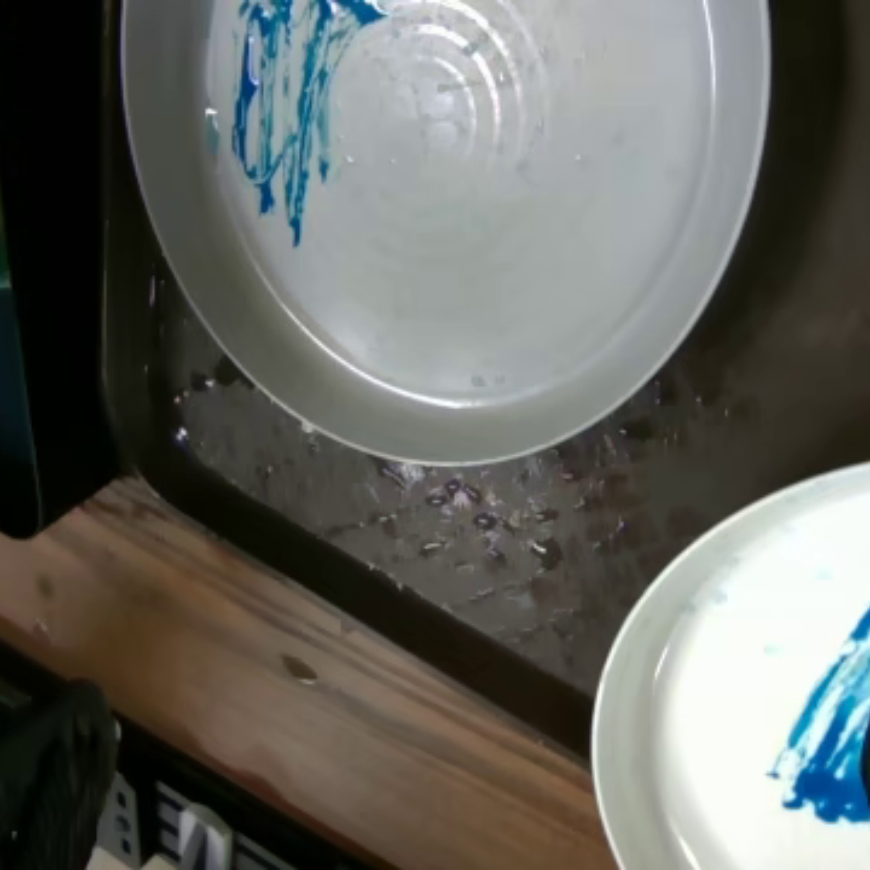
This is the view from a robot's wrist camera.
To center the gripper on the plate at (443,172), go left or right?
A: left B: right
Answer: A
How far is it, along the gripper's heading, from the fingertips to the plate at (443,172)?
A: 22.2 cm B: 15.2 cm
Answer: B
